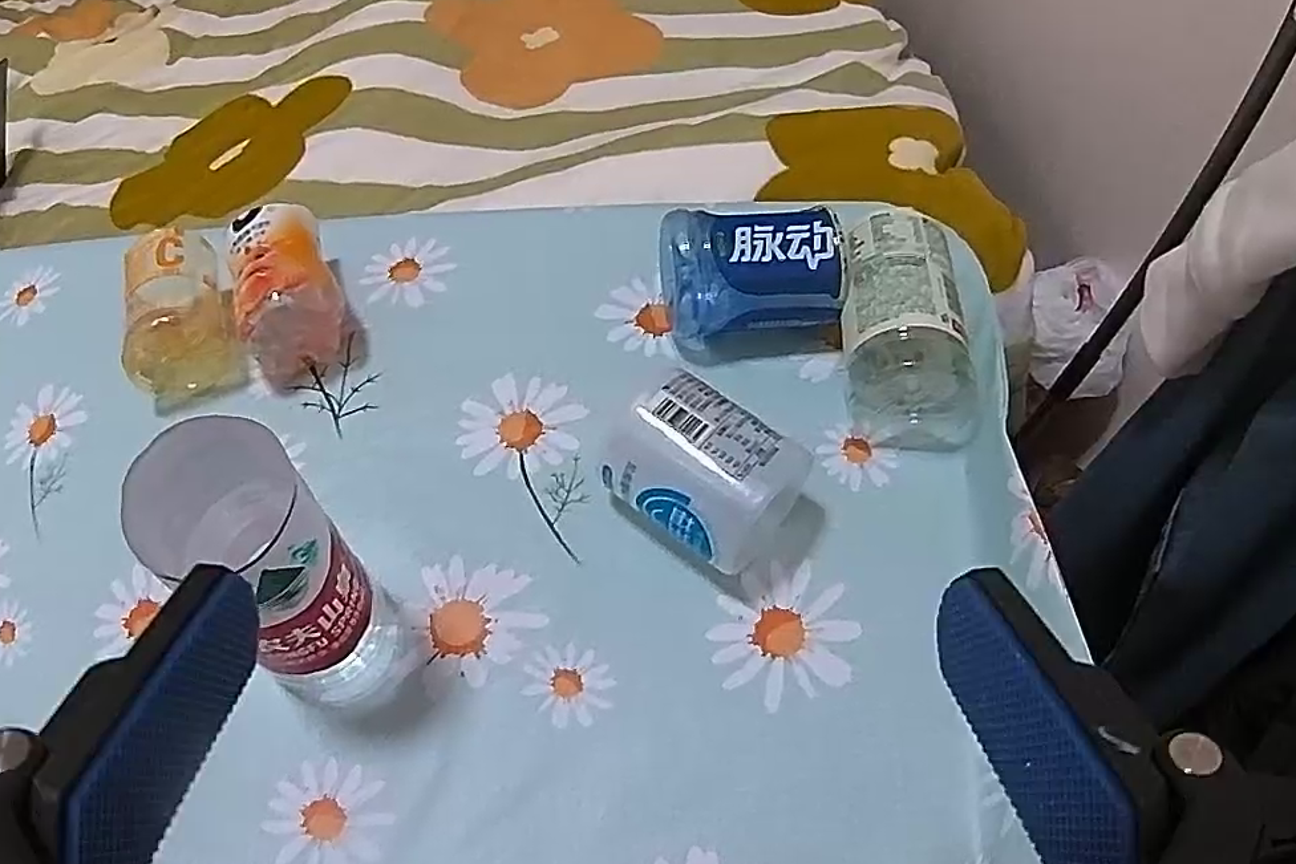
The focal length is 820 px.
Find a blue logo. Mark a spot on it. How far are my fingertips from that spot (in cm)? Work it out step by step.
Where the fingertips would meet: pixel (597, 569), depth: about 12.9 cm
Blue logo: pixel (665, 504), depth: about 31.6 cm
Forward = object depth - fingertip depth = 31.6 - 12.9 = 18.7 cm
Right of the fingertips: about 2.9 cm
Down from the fingertips: about 2.7 cm
Total distance = sqrt(forward^2 + right^2 + down^2) = sqrt(18.7^2 + 2.9^2 + 2.7^2) = 19.1 cm
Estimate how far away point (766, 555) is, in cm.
34.3
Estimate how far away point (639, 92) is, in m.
0.88
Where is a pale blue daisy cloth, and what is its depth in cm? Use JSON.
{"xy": [614, 750], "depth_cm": 29.2}
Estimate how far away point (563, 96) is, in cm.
89.1
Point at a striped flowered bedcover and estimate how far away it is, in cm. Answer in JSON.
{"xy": [657, 37], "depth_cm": 94.7}
